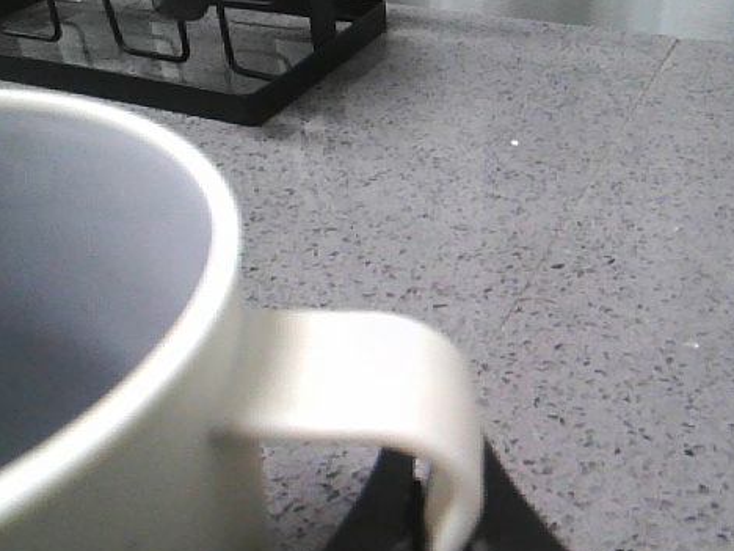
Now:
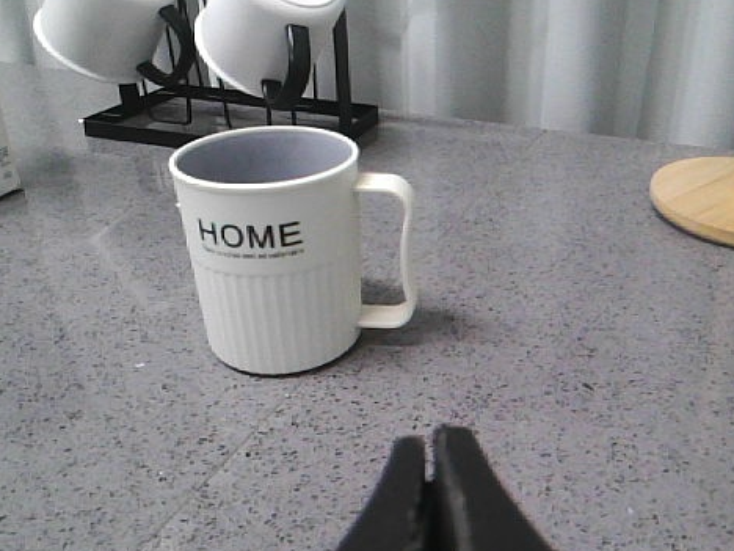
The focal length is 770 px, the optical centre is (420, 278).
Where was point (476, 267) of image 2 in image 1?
[597, 421]
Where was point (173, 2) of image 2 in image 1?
out of view
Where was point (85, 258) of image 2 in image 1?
out of view
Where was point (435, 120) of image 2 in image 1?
[482, 22]
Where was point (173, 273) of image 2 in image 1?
out of view
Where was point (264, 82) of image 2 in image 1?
out of view
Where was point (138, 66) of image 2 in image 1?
out of view
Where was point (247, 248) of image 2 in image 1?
out of view
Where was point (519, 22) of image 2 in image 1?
out of view
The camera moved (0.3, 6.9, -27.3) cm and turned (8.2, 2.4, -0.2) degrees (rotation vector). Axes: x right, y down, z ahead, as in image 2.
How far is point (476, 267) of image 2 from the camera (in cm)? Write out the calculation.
Match in image 1: (597, 421)
Lens distortion: small
With the camera's turn undone = (597, 421) rotated by (-8.2, -2.4, 0.2) degrees = (569, 538)
Disparity in y = 538 - 267 = 271 px
Pixels from centre = 538 - 278 = 260 px
Depth = (focal length × move down - pixels from centre × move ahead) / disparity = (770 × 6.9 - 260 × (-27.3)) / 271 = (5313 - (-7098)) / 271 = 12411 / 271 = 45.8 cm
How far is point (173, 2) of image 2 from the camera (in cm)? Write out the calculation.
Match in image 1: out of view, so can't triangulate
Estimated depth ≈ 58.9 cm
